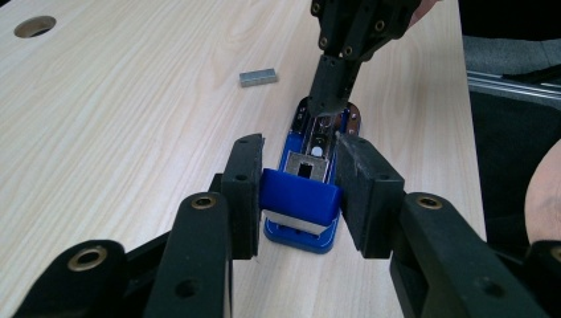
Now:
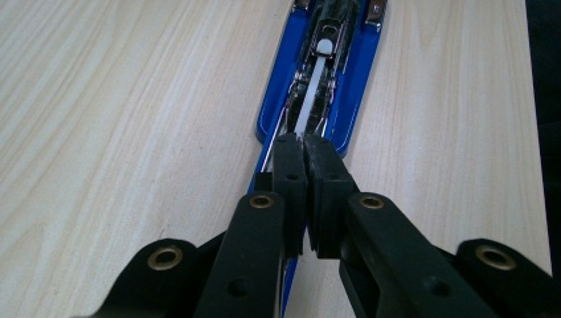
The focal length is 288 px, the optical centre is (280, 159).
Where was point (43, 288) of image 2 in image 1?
out of view
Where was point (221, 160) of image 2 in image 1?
hidden
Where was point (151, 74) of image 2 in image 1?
[187, 181]
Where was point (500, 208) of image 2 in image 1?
hidden
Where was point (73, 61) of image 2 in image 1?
[130, 170]
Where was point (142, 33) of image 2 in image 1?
[181, 148]
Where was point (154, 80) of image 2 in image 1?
[188, 185]
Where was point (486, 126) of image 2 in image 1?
hidden
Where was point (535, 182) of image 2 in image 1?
hidden
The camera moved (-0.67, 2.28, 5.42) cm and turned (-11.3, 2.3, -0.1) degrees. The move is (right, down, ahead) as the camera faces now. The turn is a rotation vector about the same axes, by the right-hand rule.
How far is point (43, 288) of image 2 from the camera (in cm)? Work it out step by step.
Match in image 1: out of view, so can't triangulate
Depth by eye ~ 12.6 cm
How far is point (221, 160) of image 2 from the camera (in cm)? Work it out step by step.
Match in image 1: hidden, so can't triangulate
Depth by eye ~ 15.0 cm
